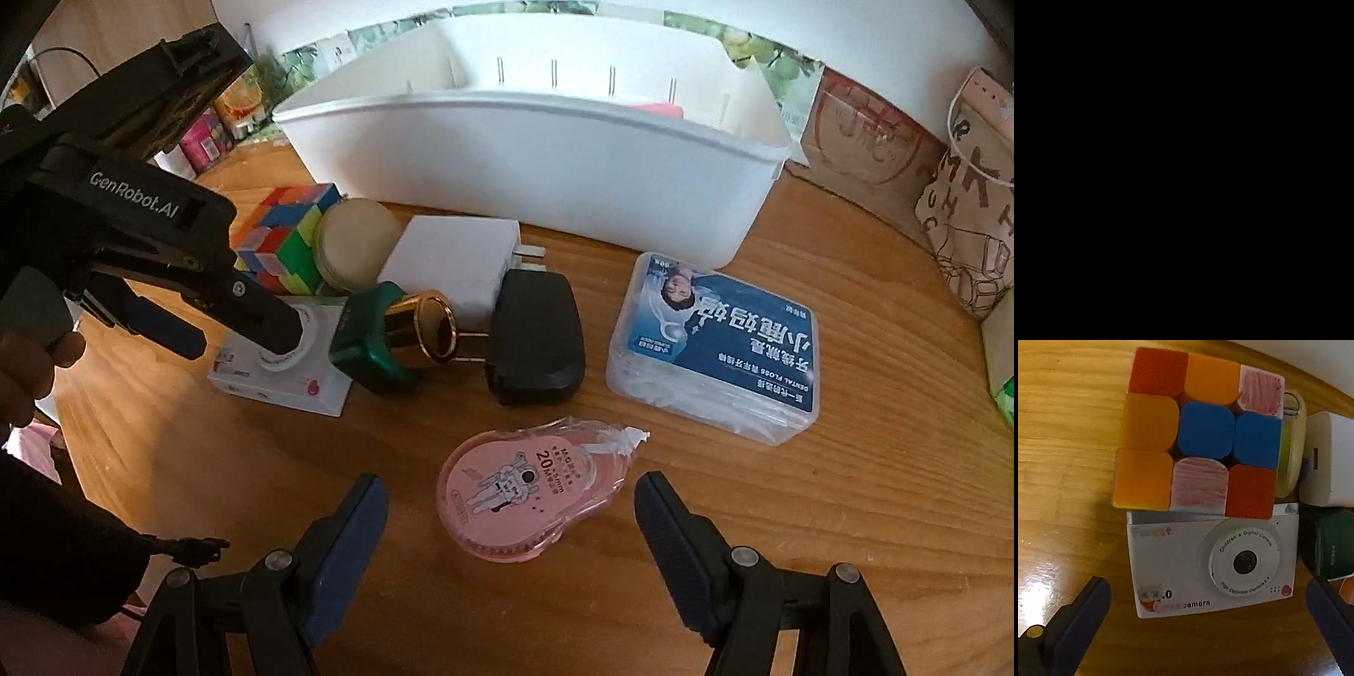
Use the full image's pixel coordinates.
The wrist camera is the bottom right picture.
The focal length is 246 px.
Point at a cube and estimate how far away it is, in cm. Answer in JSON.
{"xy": [1197, 431], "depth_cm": 7.5}
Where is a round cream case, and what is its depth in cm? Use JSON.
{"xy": [1291, 451], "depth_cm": 9.3}
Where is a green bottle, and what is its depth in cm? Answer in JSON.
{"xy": [1329, 547], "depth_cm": 11.4}
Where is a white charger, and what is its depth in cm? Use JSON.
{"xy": [1345, 461], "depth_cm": 11.7}
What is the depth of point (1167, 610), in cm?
11.6
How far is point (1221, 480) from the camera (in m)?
0.078
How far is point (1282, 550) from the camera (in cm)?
12.3
